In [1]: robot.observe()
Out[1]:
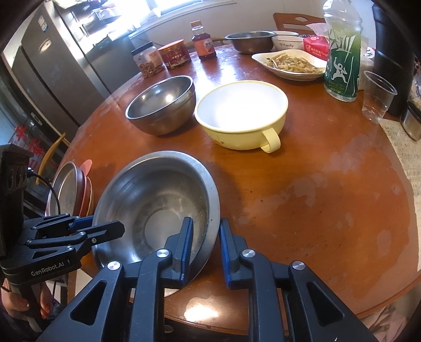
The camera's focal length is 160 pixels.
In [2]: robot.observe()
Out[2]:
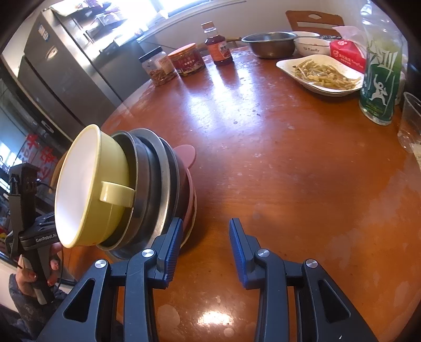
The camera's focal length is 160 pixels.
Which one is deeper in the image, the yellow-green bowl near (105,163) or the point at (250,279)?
My answer is the yellow-green bowl near (105,163).
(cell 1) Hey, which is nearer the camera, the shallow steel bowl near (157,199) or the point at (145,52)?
Closer: the shallow steel bowl near (157,199)
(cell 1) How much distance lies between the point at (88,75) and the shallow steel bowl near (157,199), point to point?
The distance is about 1.044 metres.
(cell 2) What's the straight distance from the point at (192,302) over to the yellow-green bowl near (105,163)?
Roughly 0.150 metres.
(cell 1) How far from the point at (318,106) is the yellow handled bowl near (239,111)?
Approximately 0.135 metres.
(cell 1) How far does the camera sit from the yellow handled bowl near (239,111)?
Estimated at 0.213 metres.
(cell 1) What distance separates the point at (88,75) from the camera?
Depth: 0.634 metres.
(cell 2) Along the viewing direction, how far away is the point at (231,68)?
Estimated at 0.372 metres.
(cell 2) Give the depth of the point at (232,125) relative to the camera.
0.239 metres from the camera.
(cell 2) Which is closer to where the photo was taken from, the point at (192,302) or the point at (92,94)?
The point at (192,302), by the look of it.
